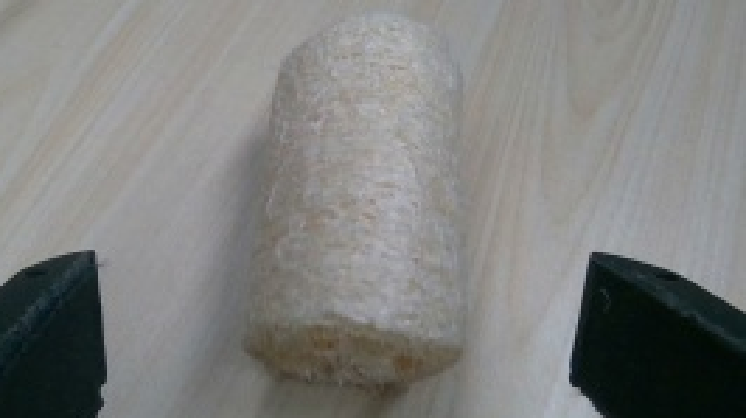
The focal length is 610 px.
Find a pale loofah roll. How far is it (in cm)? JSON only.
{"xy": [357, 273], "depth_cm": 11.4}
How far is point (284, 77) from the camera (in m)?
0.150
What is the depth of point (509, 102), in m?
0.197
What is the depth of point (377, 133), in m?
0.128
